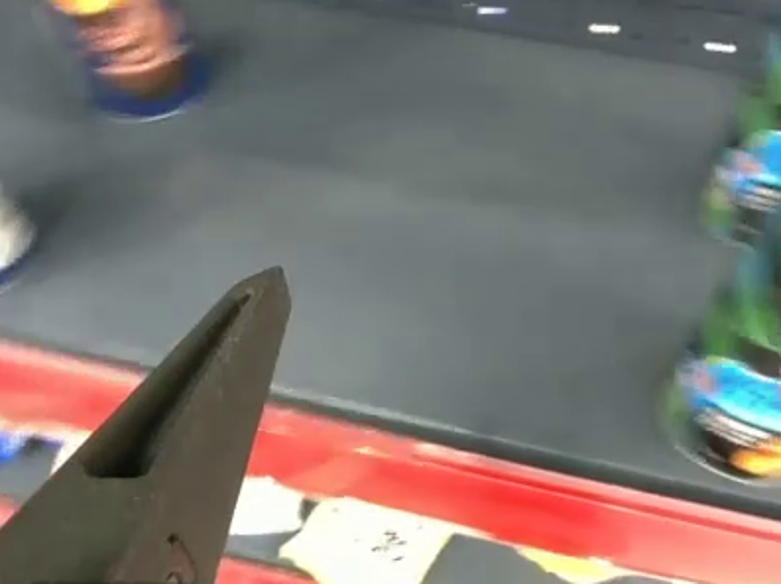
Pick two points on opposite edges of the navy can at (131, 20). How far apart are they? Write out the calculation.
True size ≈ 4.9 cm
Edge pixels: (80, 46), (170, 1)
Size in pixels = √((170 - 80)² + (46 - 1)²) = 101 px
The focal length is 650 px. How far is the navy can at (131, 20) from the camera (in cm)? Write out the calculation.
Depth = focal length · true size / size in pixels = 650 · 4.9 / 101 = 31.5 cm
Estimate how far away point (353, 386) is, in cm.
26.0
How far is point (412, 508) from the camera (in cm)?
26.1
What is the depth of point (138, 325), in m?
0.28
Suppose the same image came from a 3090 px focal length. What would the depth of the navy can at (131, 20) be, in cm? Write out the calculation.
Depth = focal length · true size / size in pixels = 3090 · 4.9 / 101 = 149.9 cm
